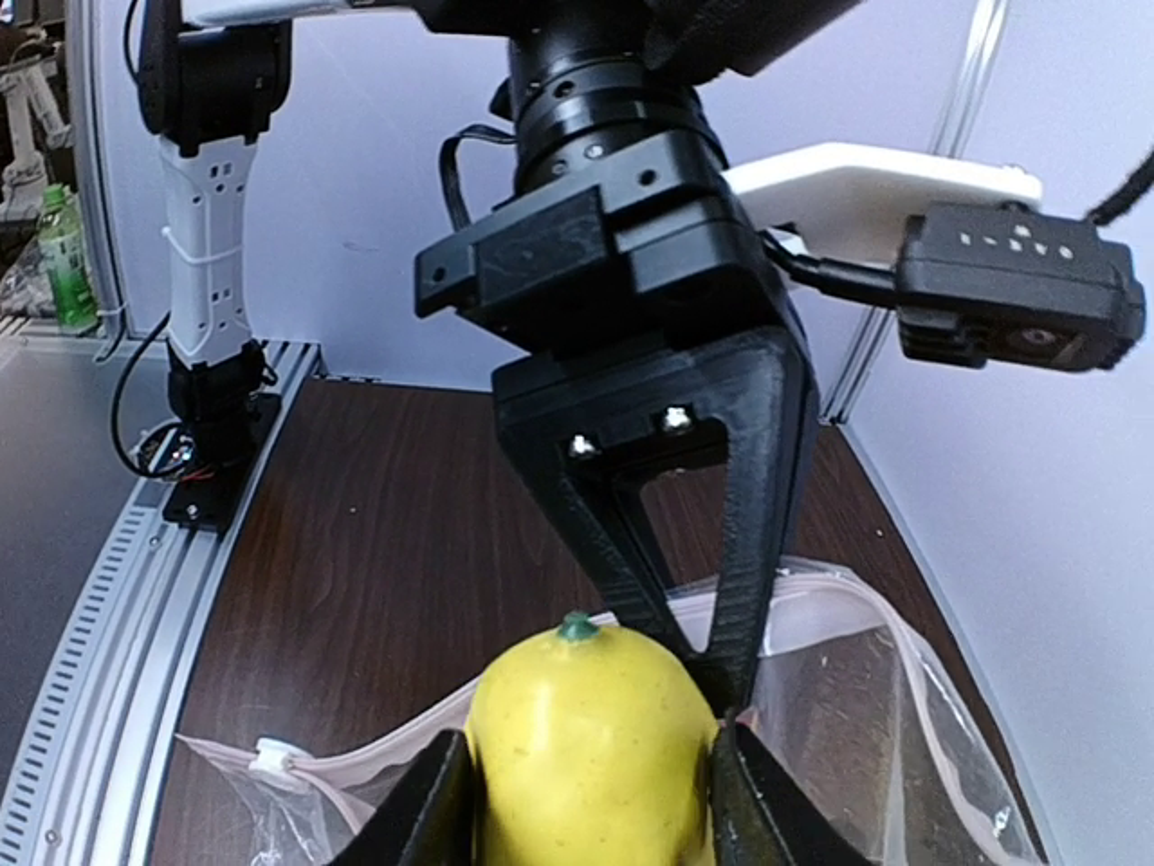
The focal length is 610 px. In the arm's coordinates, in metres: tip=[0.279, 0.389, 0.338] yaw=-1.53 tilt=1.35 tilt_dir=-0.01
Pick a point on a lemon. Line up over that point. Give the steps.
Lemon: pixel (588, 747)
Going straight down, the gripper lands at: (596, 757)
Offset right in the image ≈ -0.004 m
Offset up in the image ≈ -0.006 m
Image right, in the arm's axes = (cos(yaw), sin(yaw)) = (cos(-1.53), sin(-1.53)) = (0.041, -0.999)
Image up, in the arm's axes = (-sin(yaw), cos(yaw)) = (0.999, 0.041)
Move = offset right * image right + offset up * image up = -0.004 * (0.041, -0.999) + (-0.006) * (0.999, 0.041) = (-0.006, 0.004) m
Target = tip + move = (0.279, 0.389) + (-0.006, 0.004) = (0.273, 0.393) m
Distance to move = sqrt((-0.006)^2 + 0.004^2) = 0.007 m
Lined up already (within 0.02 m)? 0.007 < 0.02, so yes
